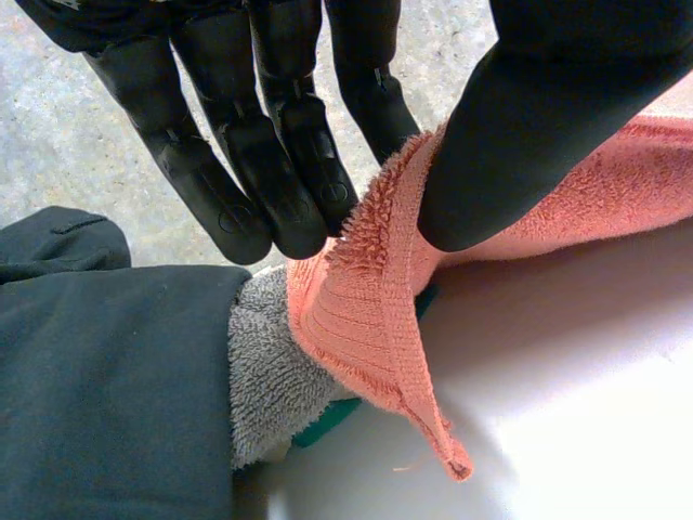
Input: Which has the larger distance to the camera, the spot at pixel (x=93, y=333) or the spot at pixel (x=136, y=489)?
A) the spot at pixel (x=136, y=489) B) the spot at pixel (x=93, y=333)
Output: B
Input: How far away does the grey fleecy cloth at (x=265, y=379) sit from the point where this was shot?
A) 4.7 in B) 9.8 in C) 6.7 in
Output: C
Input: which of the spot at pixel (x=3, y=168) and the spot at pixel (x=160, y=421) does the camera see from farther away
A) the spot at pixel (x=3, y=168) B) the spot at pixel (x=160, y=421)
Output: A
